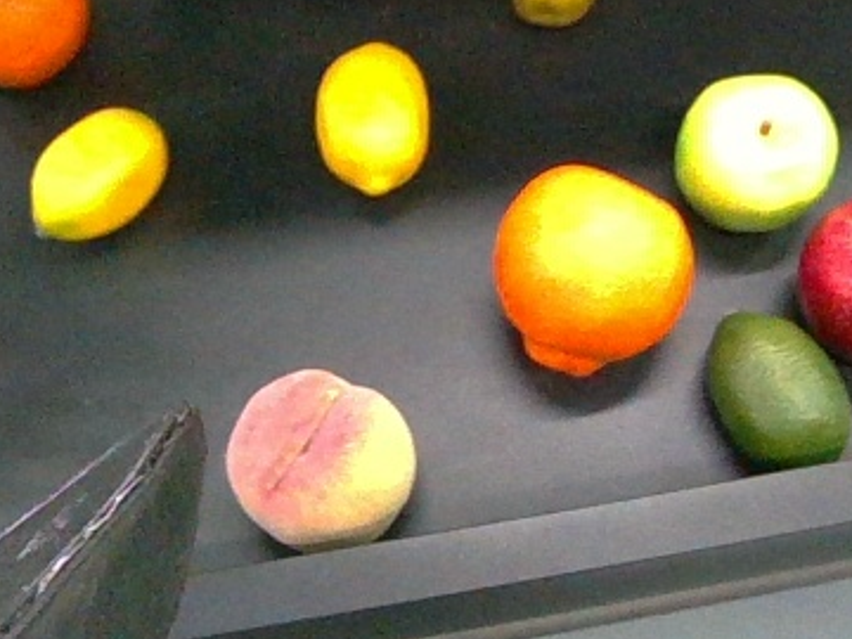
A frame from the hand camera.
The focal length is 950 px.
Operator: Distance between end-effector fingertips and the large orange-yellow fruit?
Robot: 32.5 cm
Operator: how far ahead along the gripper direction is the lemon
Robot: 39.5 cm
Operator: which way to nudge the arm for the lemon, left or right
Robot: left
